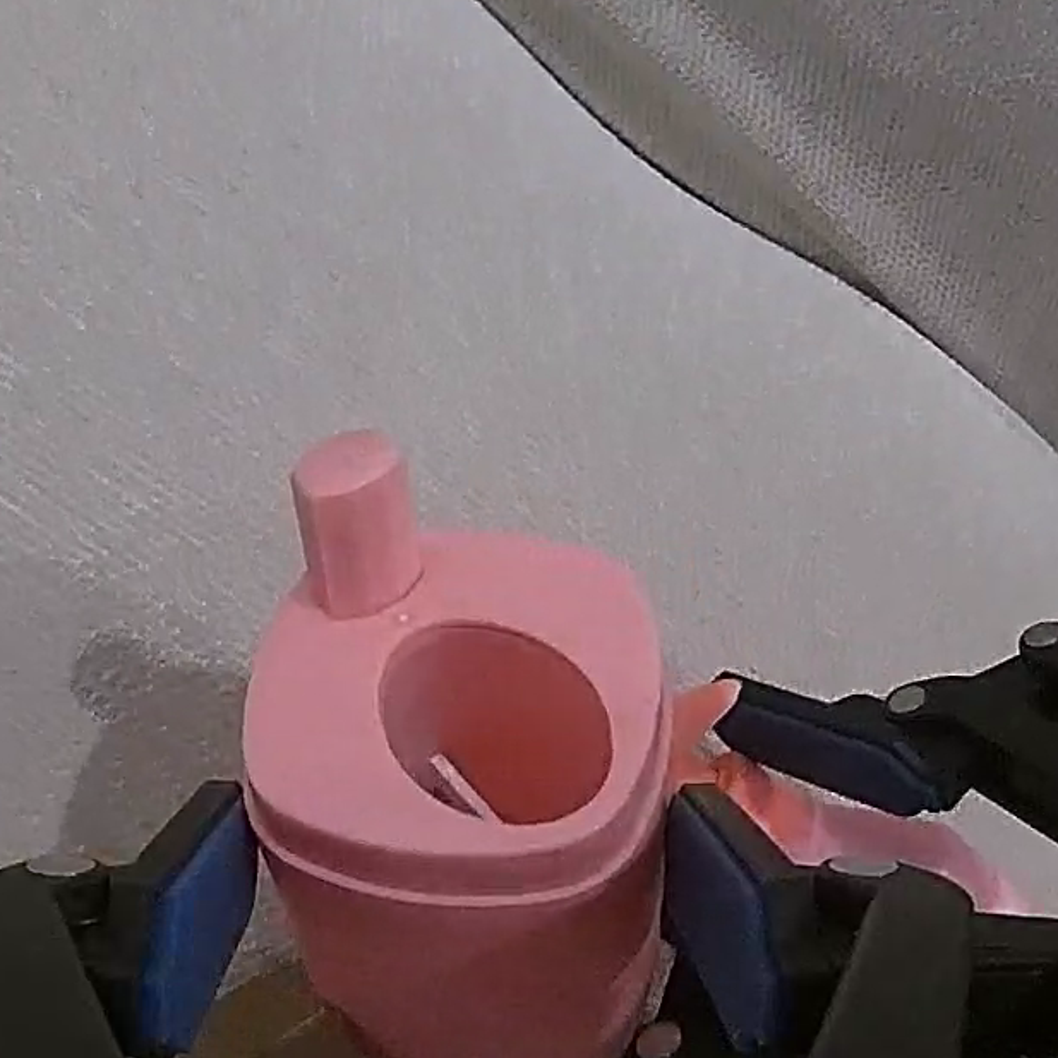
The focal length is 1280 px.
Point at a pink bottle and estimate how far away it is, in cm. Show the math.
Pixel: (462, 823)
Edge pixels: (241, 743), (669, 787)
Size in the image = √((669 - 241)² + (787 - 743)²) = 430 px
True size ≈ 4.6 cm
Distance from the camera = focal length × true size / size in the image = 1280 × 4.6 / 430 = 13.7 cm
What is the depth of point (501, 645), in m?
0.142
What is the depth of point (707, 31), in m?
0.332
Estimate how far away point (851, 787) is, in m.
0.223
